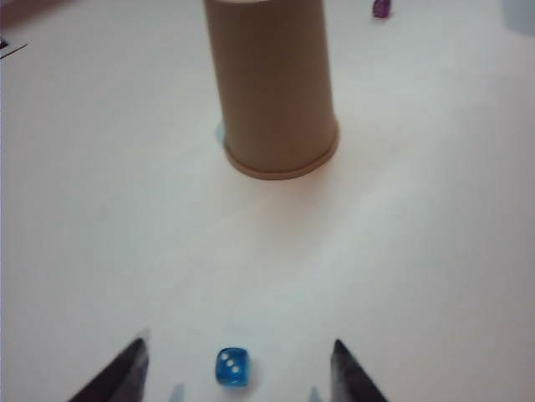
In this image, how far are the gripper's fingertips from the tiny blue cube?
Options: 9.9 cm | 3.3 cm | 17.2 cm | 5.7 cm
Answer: 5.7 cm
